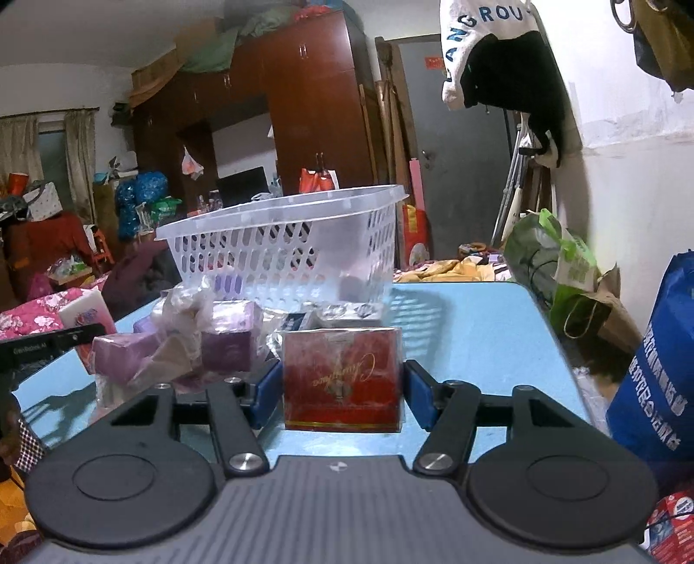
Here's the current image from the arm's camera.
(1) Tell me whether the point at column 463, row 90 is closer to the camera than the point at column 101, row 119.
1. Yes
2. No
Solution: 1. Yes
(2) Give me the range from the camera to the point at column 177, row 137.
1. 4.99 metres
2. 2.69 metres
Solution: 2. 2.69 metres
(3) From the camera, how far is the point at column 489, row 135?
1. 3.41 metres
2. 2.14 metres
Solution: 2. 2.14 metres
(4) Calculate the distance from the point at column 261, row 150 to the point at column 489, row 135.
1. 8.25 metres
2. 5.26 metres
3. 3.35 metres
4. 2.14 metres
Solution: 4. 2.14 metres
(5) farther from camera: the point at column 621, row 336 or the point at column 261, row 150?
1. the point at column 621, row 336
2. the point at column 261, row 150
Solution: 2. the point at column 261, row 150
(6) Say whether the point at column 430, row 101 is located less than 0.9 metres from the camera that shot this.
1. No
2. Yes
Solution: 1. No
